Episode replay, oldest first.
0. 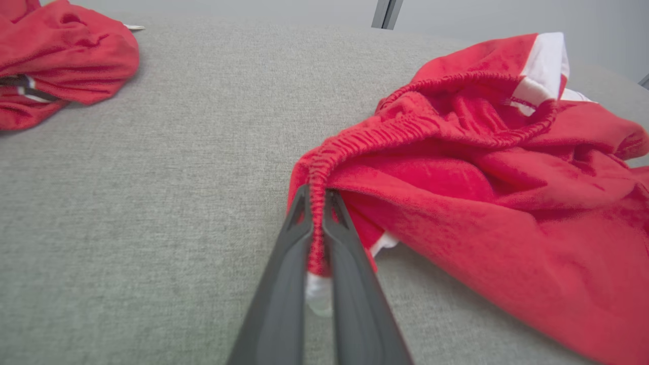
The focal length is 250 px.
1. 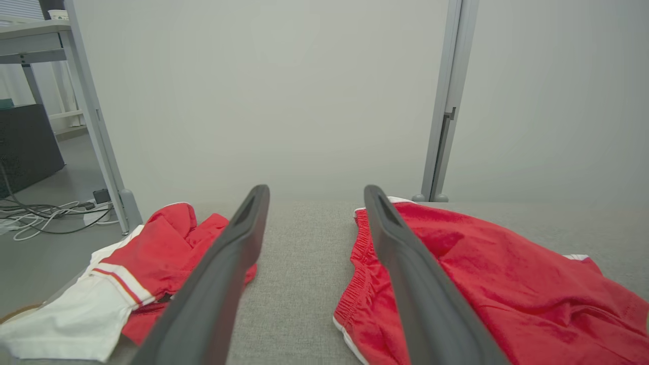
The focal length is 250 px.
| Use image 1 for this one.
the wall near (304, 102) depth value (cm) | 67.1 |
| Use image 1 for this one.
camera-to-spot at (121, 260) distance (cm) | 27.9 |
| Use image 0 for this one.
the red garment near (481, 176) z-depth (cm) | 12.5 |
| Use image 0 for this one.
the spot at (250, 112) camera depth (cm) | 17.7 |
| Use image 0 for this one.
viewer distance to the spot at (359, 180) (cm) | 10.8 |
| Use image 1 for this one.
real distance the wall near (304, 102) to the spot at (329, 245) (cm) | 45.2 |
